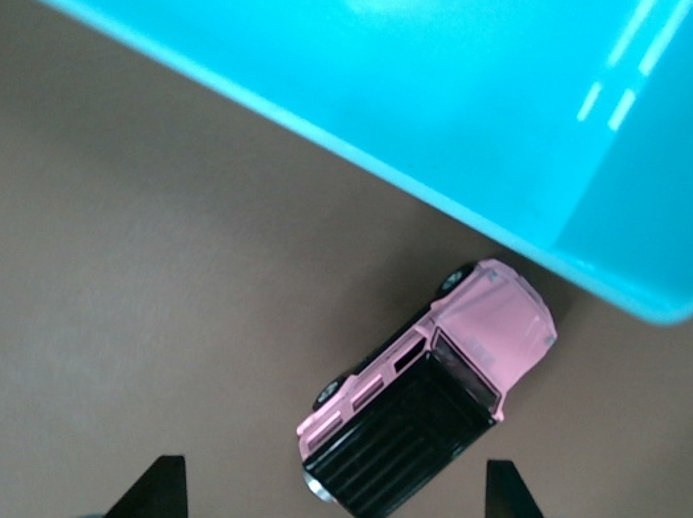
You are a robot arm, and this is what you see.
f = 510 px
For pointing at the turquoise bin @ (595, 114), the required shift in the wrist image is up.
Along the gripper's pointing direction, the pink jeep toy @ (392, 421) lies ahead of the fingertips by 50 millimeters.
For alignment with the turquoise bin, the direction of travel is right.
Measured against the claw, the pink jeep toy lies right.
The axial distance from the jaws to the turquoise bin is 89 millimeters.
